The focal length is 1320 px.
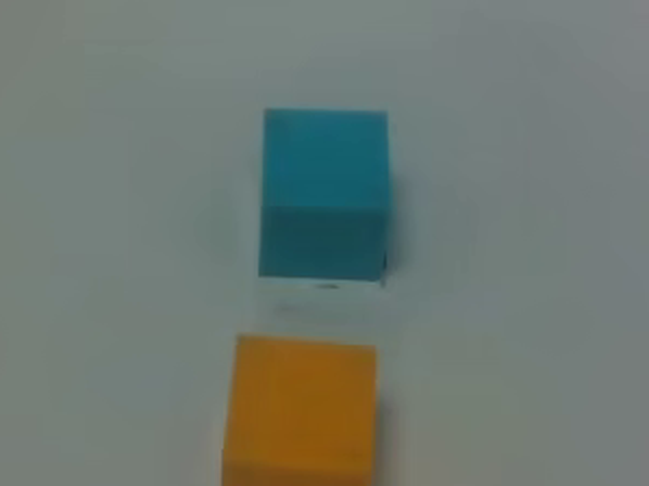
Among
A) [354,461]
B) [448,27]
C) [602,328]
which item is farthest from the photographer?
[448,27]

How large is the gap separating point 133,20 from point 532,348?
196mm

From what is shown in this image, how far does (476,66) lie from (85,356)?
190 millimetres

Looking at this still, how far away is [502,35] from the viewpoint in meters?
0.511

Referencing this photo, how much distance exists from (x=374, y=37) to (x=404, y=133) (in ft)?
0.161

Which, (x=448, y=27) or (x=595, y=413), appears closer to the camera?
(x=595, y=413)

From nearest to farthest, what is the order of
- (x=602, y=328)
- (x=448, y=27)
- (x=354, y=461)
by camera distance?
(x=354, y=461)
(x=602, y=328)
(x=448, y=27)

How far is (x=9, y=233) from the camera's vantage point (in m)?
0.432

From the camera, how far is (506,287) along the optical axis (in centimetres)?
43.9

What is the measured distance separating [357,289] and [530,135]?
0.314ft

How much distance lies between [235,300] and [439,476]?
0.282 feet

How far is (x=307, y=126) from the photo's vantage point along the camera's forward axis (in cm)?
42.4

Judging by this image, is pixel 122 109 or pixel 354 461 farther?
pixel 122 109

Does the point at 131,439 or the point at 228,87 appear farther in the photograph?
the point at 228,87

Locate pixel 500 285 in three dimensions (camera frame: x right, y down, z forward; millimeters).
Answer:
(57, 14, 439)

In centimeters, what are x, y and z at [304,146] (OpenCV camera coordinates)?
(-0.6, -3.1, 41.9)

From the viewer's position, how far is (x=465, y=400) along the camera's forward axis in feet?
1.351

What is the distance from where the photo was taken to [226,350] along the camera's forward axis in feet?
1.359

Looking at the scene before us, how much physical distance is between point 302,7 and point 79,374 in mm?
183

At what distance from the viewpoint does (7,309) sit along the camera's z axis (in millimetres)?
415

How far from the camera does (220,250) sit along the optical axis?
0.437m

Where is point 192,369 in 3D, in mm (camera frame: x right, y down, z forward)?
(-41, 40, 408)

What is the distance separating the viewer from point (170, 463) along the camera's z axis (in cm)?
38.8
